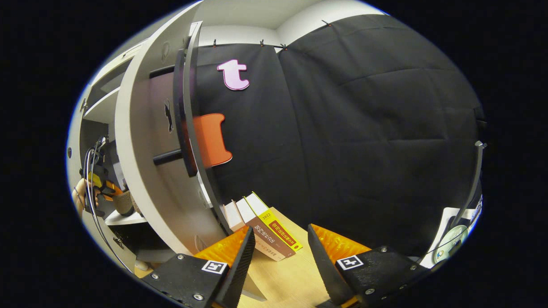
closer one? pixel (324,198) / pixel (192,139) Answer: pixel (192,139)
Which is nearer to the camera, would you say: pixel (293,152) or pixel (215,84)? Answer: pixel (215,84)
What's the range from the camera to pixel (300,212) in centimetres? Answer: 99.3 centimeters
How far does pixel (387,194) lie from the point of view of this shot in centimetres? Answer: 52.7 centimeters
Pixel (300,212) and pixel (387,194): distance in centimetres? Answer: 65.8 centimeters
